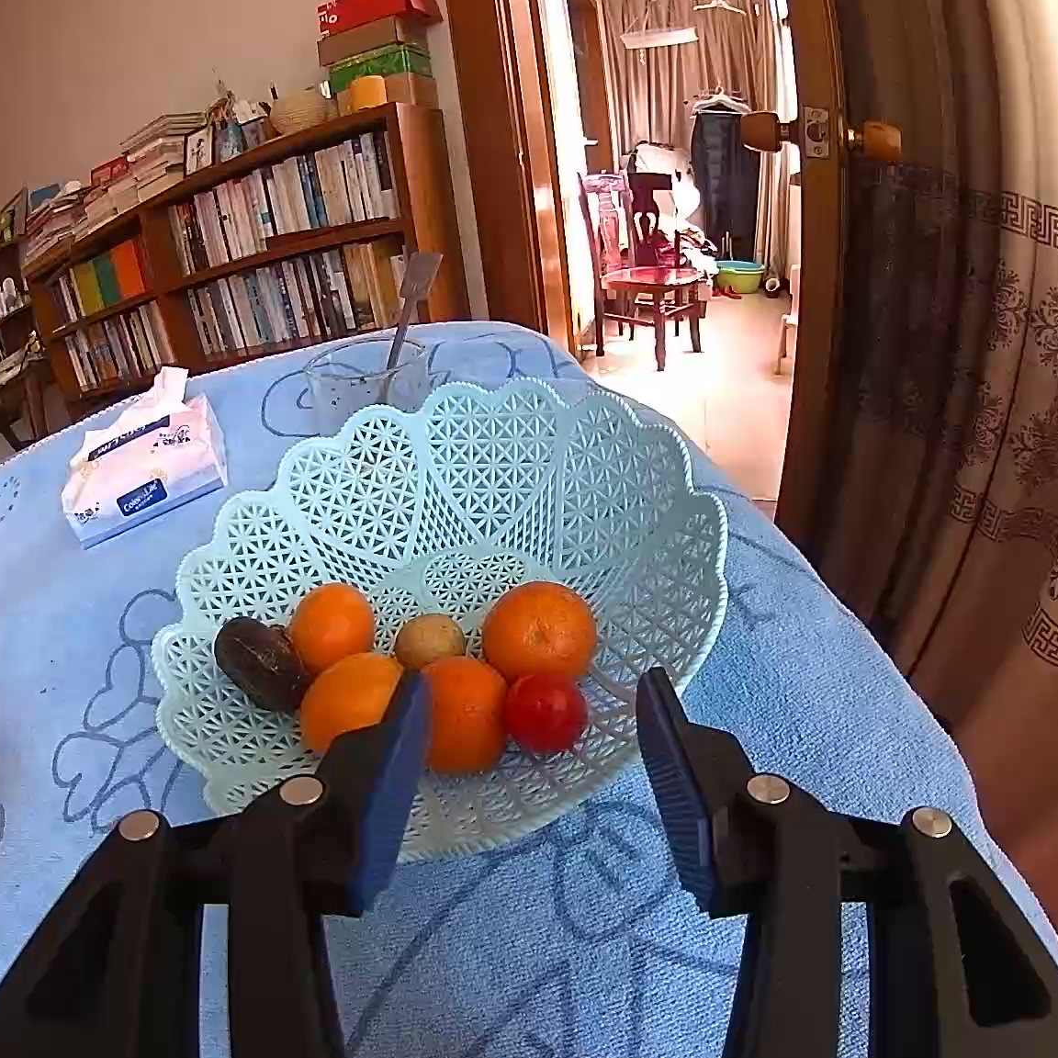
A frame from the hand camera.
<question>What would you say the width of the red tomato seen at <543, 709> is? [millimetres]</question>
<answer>25 mm</answer>
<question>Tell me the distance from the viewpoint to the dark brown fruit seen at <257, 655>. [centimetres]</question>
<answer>17.7 cm</answer>
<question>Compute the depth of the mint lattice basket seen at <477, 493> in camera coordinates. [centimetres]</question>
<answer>27.1 cm</answer>
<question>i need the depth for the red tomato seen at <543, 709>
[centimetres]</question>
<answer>16.0 cm</answer>
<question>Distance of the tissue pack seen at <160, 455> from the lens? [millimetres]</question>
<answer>322 mm</answer>
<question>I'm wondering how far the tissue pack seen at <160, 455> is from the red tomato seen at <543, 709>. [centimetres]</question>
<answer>32.0 cm</answer>
